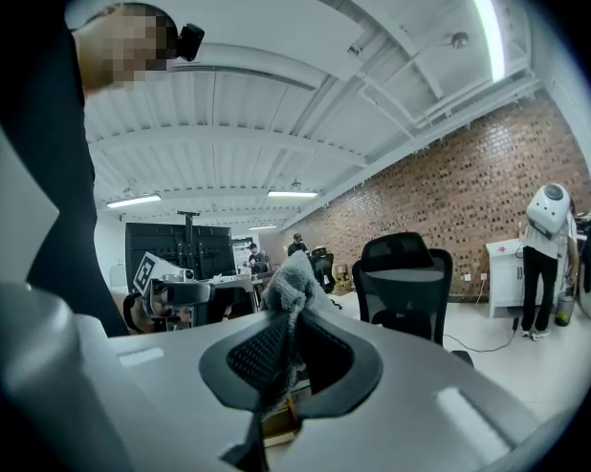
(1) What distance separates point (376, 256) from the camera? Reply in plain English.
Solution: Point (376, 256) has a depth from the camera of 0.68m.
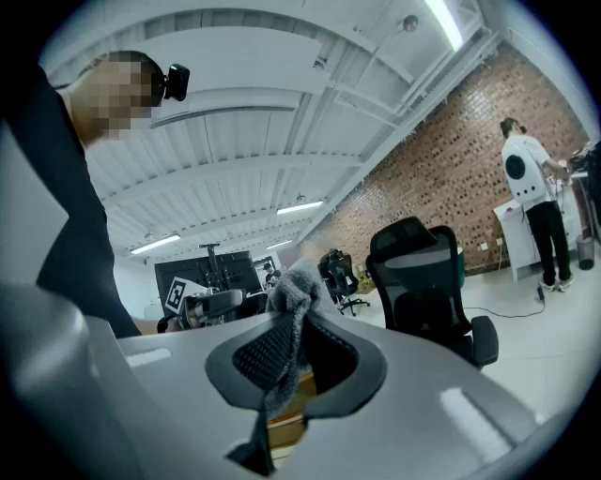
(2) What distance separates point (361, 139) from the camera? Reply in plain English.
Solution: Point (361, 139) has a depth from the camera of 2.24m.
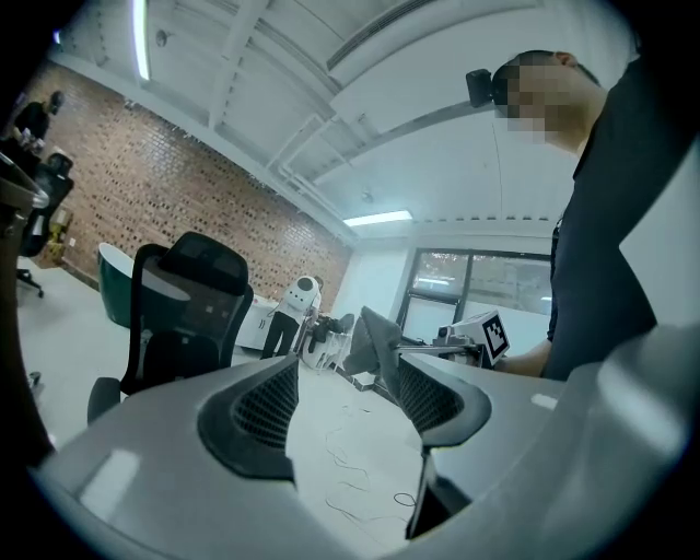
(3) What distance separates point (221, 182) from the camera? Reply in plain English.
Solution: Point (221, 182) has a depth from the camera of 1.84m.
